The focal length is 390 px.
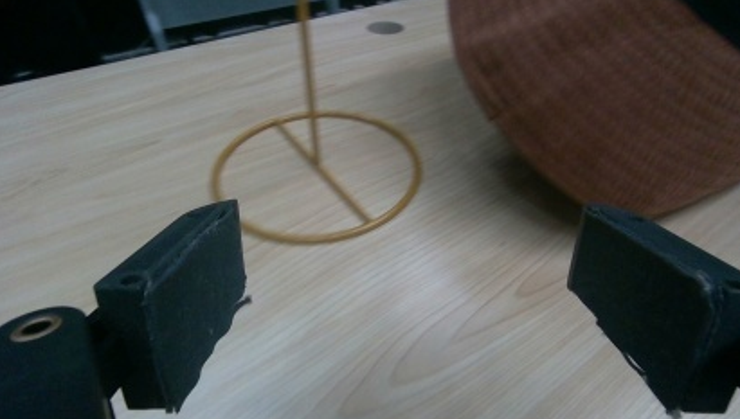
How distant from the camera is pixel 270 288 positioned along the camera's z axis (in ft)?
0.758

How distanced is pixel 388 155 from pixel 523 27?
0.475ft

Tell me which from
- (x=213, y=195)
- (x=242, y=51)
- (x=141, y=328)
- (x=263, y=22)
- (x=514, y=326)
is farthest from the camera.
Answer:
(x=263, y=22)

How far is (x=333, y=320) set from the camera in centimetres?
21.6

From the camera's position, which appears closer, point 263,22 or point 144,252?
point 144,252

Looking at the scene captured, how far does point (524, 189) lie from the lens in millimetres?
294

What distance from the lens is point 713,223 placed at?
0.267 meters

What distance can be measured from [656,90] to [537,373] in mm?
158

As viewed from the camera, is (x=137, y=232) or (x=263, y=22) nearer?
(x=137, y=232)

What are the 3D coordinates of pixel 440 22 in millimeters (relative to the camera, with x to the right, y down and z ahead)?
(98, -262, 545)

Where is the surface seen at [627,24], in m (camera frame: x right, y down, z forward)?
(0.127, -0.091, 0.190)

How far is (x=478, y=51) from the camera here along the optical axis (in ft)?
0.733

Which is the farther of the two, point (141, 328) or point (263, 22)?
point (263, 22)

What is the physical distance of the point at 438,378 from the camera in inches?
7.54

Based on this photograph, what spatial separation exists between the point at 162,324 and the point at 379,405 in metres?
0.144

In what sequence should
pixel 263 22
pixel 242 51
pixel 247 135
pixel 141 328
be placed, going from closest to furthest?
1. pixel 141 328
2. pixel 247 135
3. pixel 242 51
4. pixel 263 22

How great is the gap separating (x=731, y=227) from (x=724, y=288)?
11.09 inches

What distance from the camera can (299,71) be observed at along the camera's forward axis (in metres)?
0.440

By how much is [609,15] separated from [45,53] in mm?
1902

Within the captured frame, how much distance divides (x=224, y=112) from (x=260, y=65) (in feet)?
0.347

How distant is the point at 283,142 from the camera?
339 millimetres

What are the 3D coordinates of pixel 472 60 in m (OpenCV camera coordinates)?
(0.060, -0.087, 0.227)

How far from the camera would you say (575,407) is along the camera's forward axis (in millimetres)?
181
